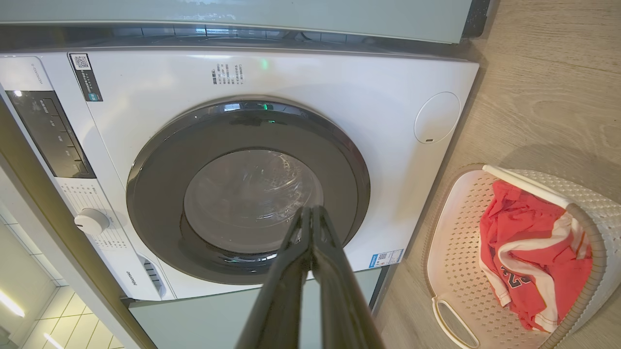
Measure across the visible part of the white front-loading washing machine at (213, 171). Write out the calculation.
True size: about 81.1 cm
Endpoints: (48, 174), (438, 168)
Size in pixels = sqrt((438 - 48)^2 + (174 - 168)^2) = 390 px
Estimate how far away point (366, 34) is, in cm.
40.8
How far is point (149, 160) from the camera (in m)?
0.40
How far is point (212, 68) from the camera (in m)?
0.38
